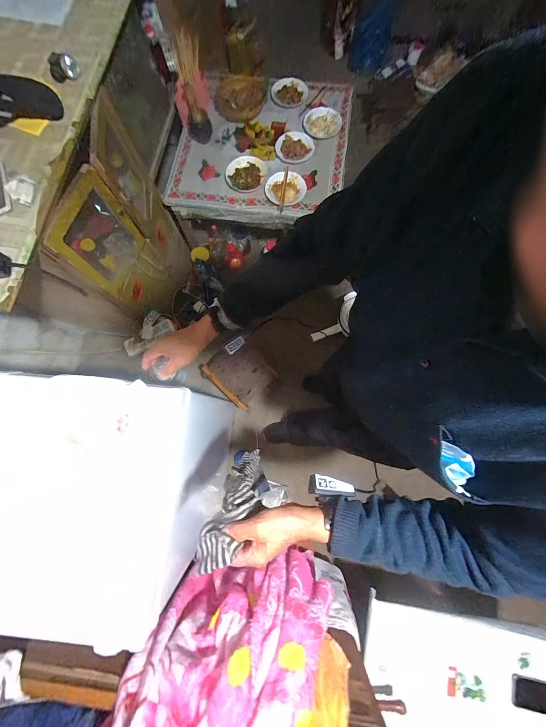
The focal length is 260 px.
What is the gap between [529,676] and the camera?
76.5 cm

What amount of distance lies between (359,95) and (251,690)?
281.8 cm

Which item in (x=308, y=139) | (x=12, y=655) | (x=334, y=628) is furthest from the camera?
(x=308, y=139)

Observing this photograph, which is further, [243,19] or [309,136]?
[243,19]

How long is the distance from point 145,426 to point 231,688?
860mm

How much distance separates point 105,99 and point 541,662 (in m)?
2.150

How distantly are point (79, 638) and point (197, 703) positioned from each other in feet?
0.900

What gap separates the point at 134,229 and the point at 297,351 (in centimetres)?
87.9

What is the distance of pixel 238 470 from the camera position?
528 millimetres

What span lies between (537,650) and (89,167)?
1948 mm

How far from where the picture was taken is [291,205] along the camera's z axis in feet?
3.756

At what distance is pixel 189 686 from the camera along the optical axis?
543 millimetres

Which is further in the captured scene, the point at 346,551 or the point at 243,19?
the point at 243,19

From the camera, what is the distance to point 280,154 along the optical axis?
1179 millimetres

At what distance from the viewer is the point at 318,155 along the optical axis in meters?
1.220

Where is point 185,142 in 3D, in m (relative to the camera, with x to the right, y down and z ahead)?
(-0.401, -1.019, 1.217)

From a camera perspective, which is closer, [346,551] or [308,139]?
[346,551]

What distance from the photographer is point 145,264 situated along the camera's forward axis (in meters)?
1.091

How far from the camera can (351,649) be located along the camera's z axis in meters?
0.740

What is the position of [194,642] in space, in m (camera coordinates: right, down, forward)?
(-0.191, 0.680, 0.645)

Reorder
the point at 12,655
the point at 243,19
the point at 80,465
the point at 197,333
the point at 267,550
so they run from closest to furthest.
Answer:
the point at 267,550 < the point at 197,333 < the point at 12,655 < the point at 80,465 < the point at 243,19

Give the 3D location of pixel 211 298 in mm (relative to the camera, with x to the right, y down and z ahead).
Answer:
(-357, -379, 1528)

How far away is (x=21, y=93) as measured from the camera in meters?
0.679
